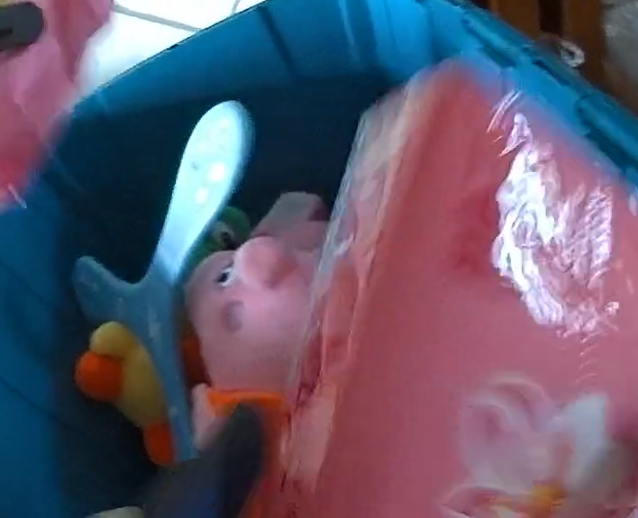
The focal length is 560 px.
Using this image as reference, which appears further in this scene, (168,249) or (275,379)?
(168,249)

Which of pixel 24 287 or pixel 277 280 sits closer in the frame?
pixel 277 280

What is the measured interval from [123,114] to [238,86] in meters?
0.111

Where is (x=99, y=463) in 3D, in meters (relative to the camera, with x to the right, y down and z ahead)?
(-0.168, 0.144, 0.365)

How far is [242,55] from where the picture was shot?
0.478m

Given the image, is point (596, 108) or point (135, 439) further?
point (135, 439)

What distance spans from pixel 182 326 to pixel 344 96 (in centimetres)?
29.3

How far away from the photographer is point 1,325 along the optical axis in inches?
13.79

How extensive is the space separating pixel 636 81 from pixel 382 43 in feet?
2.405

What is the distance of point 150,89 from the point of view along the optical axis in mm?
475

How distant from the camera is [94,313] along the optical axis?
432 millimetres

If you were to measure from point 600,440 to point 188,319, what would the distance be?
0.943 ft

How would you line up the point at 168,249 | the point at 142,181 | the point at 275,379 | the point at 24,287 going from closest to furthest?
the point at 275,379, the point at 168,249, the point at 24,287, the point at 142,181

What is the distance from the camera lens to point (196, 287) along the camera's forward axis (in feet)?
1.075

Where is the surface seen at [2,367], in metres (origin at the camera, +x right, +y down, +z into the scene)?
(-0.220, 0.070, 0.329)

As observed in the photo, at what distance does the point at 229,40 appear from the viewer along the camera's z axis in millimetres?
467

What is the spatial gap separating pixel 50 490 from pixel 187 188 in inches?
8.19

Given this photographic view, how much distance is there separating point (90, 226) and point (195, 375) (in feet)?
0.888

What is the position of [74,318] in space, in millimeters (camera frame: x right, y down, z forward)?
(-212, 49, 441)

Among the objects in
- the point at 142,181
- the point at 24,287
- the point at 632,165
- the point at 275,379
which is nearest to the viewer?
the point at 632,165

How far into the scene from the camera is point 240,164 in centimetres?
28.5

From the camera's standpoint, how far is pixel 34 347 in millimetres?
374

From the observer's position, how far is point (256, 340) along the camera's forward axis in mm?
299
